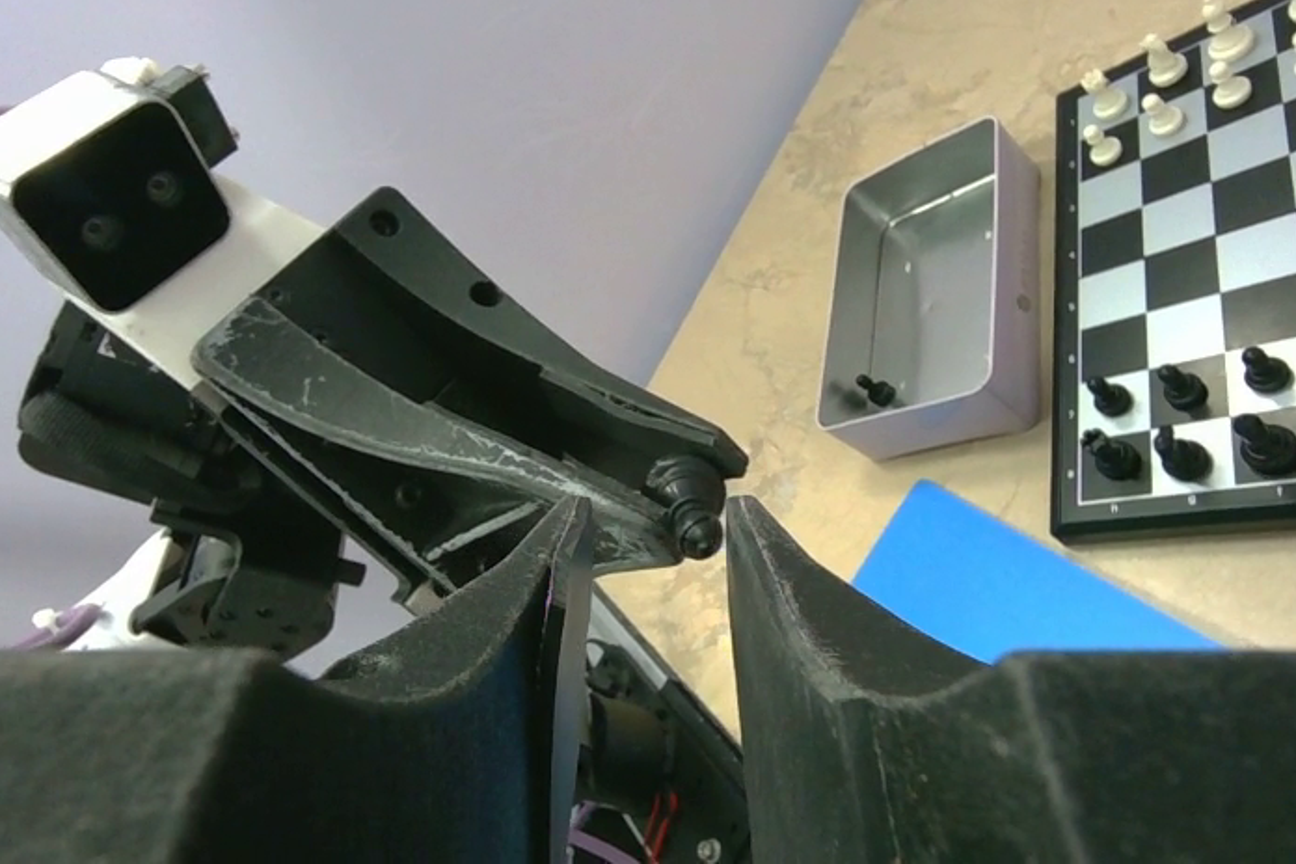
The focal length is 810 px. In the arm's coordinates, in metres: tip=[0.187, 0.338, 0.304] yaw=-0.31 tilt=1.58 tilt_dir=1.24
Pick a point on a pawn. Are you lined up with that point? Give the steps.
Pawn: pixel (1164, 114)
Going straight down, the gripper lands at: (1235, 793)
Error right in the picture ≈ 0.105 m (measured in the arm's xy plane; from this camera angle, the point appears left of the landing spot)
Error up in the picture ≈ 0.310 m
Picture right, in the arm's axes = (cos(yaw), sin(yaw)) = (cos(-0.31), sin(-0.31)) = (0.952, -0.305)
Picture up, in the arm's axes = (-sin(yaw), cos(yaw)) = (0.305, 0.952)
Move = error right × picture right + error up × picture up = 0.105 × (0.952, -0.305) + 0.310 × (0.305, 0.952) = (0.195, 0.263) m
Goal = tip + move = (0.187, 0.338) + (0.195, 0.263) = (0.382, 0.601) m
Length of the move = √(0.195² + 0.263²) = 0.327 m
Lined up (within 0.02 m)? 0.327 ≥ 0.02, so no
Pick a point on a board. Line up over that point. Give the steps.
Board: pixel (1252, 235)
Going straight down, the gripper lands at: (1235, 793)
Error right in the picture ≈ 0.103 m
Error up in the picture ≈ 0.216 m
Picture right, in the arm's axes = (cos(yaw), sin(yaw)) = (cos(-0.31), sin(-0.31)) = (0.952, -0.305)
Picture up, in the arm's axes = (-sin(yaw), cos(yaw)) = (0.305, 0.952)
Move = error right × picture right + error up × picture up = 0.103 × (0.952, -0.305) + 0.216 × (0.305, 0.952) = (0.164, 0.174) m
Goal = tip + move = (0.187, 0.338) + (0.164, 0.174) = (0.351, 0.512) m
Length of the move = √(0.164² + 0.174²) = 0.239 m
Lined up before the move (within 0.02 m)? 0.239 ≥ 0.02, so no
